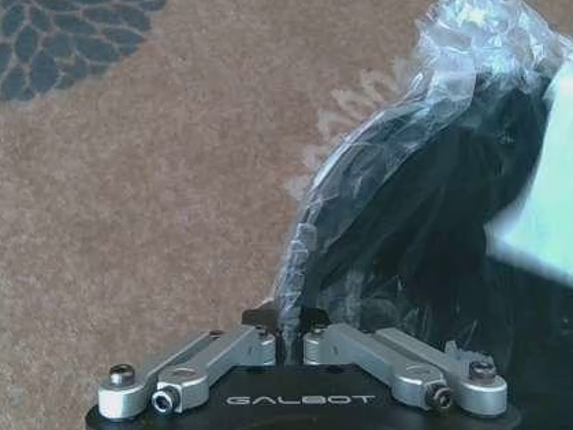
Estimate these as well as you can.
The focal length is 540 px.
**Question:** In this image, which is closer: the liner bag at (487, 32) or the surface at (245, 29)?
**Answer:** The liner bag at (487, 32) sits closer.

